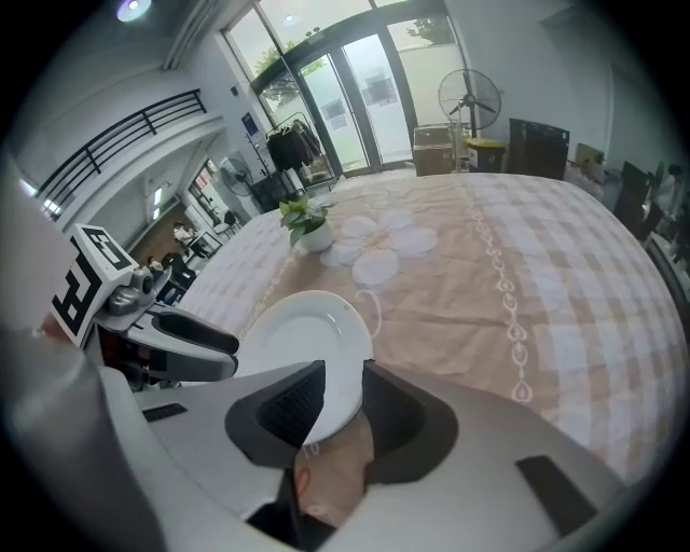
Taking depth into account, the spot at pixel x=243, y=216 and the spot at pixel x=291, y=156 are 2118 mm apart.
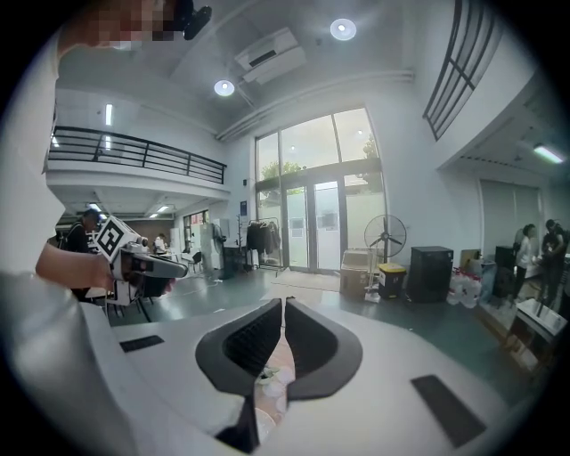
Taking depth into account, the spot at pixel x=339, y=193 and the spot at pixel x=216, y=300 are 3401 mm apart.
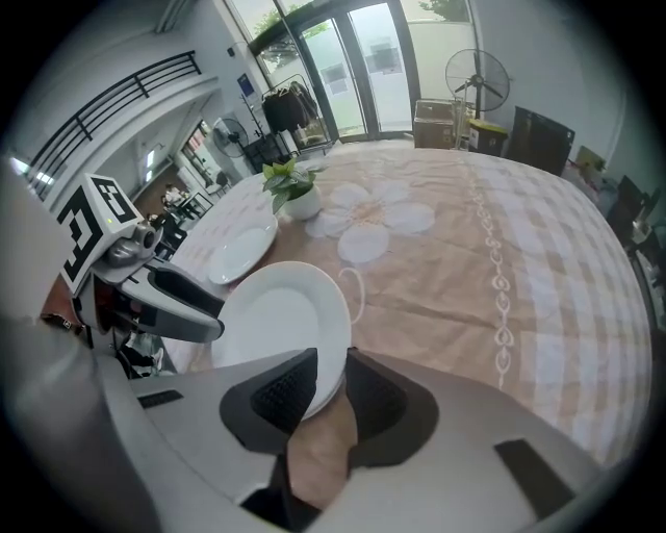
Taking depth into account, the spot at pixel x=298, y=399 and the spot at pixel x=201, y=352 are 183 mm apart.
